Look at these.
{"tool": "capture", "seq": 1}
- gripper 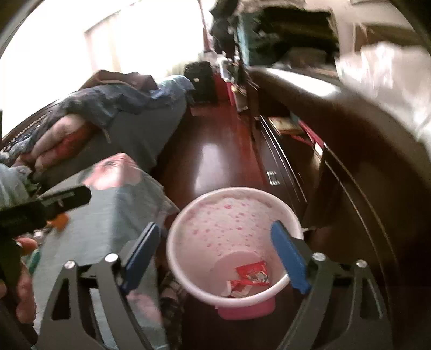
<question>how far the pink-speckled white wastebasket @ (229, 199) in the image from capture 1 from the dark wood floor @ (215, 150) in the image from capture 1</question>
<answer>around 3.5 feet</answer>
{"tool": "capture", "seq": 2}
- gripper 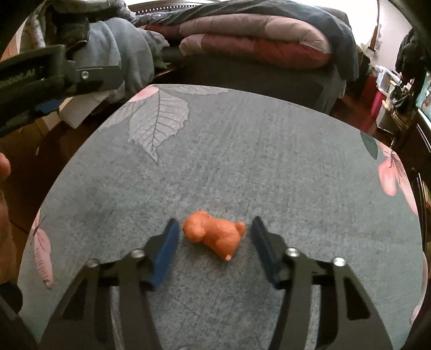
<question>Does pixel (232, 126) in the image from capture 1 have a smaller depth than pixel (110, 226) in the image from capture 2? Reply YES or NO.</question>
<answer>NO</answer>
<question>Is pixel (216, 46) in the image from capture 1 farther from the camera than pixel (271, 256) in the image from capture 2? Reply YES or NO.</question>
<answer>YES</answer>
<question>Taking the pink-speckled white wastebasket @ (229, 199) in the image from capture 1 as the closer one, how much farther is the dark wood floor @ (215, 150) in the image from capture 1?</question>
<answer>around 3.4 feet</answer>
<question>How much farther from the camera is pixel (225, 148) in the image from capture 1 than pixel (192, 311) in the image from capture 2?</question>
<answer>4.3 feet</answer>
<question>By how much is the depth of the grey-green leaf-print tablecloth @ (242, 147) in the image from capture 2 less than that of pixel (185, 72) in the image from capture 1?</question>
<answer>6.8 feet</answer>
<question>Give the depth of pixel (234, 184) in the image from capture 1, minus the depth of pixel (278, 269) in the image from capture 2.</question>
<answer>3.2 feet</answer>
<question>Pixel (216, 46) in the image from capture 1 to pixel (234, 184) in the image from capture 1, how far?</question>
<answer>around 4.3 feet</answer>
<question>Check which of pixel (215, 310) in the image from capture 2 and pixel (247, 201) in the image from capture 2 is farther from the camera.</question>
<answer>pixel (247, 201) in the image from capture 2</answer>
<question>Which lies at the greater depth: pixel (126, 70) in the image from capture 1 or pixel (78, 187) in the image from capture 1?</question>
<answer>pixel (126, 70) in the image from capture 1</answer>
